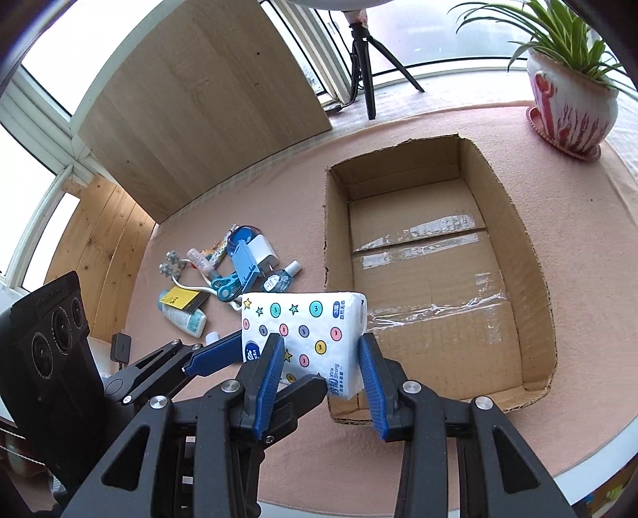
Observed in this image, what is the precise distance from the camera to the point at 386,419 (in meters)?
0.07

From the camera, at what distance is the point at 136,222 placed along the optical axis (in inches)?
22.30

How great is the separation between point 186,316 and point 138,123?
1.465 ft

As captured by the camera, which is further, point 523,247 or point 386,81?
point 386,81

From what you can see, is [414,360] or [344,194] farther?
[344,194]

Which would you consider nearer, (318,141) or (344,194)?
(344,194)

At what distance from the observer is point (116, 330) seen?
1.460 feet

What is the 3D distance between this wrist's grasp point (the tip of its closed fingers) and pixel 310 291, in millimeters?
152

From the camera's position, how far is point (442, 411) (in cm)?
6.0

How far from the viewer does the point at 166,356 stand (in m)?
0.13

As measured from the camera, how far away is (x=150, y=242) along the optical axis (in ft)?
1.90

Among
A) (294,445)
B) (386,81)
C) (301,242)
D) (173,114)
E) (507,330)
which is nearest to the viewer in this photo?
(507,330)

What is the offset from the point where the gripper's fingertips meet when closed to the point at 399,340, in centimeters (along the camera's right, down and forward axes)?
(7.1, 2.2, 8.0)

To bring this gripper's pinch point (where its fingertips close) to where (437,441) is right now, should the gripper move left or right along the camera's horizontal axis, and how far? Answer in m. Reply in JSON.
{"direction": "right", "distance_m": 0.030}

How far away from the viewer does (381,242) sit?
25.9 centimetres

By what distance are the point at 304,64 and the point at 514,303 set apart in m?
0.59

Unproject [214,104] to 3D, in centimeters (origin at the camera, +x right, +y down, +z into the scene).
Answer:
(-20.3, -33.1, 35.6)

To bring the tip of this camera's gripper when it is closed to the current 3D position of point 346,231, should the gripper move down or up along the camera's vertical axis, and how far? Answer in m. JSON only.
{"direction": "up", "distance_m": 0.085}

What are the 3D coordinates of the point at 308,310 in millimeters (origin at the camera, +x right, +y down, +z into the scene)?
(-5, 17, 118)

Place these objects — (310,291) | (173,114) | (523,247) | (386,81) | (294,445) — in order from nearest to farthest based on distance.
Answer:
(523,247), (294,445), (310,291), (173,114), (386,81)

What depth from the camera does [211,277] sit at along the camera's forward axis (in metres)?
0.35

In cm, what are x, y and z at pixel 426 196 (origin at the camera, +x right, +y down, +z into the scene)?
(12.4, -9.2, 25.7)

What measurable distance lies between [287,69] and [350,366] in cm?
45.7

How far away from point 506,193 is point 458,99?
322 millimetres

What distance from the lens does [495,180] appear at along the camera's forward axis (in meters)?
0.17

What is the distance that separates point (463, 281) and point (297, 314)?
17.0cm

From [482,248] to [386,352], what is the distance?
142mm
